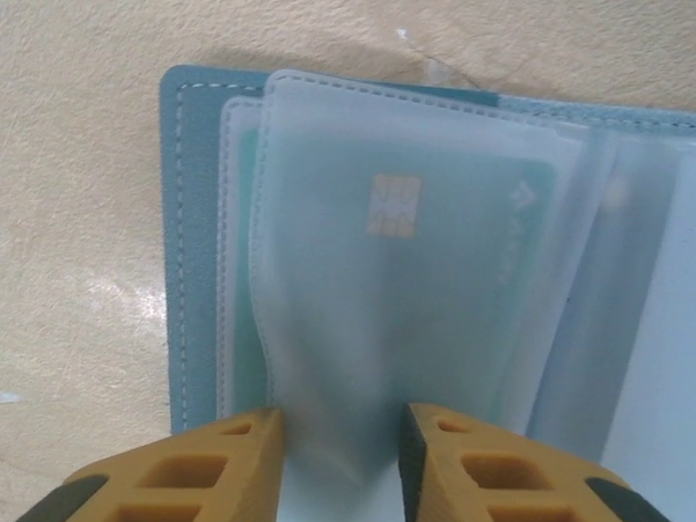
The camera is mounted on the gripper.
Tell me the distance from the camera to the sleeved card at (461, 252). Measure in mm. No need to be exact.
81 mm
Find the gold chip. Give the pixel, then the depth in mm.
(396, 206), 79 mm
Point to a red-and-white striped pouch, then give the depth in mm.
No red-and-white striped pouch in view, so I can't say.
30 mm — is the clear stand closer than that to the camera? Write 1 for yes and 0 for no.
I can't find the clear stand in this picture.
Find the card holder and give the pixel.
(189, 252)
